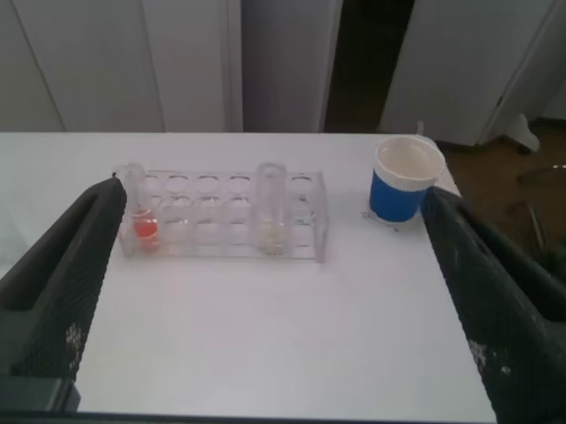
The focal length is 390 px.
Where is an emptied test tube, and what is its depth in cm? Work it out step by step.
Pixel: (271, 222)
Edge pixels: (254, 209), (287, 209)
Span in the image = 287 - 254 = 33 px
Real span ~ 3.5 cm
Depth = focal length * real span / span in the image = 390 * 3.5 / 33 = 41.4 cm
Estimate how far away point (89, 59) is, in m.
1.292
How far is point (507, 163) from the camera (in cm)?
156.6
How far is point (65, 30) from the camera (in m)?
1.220
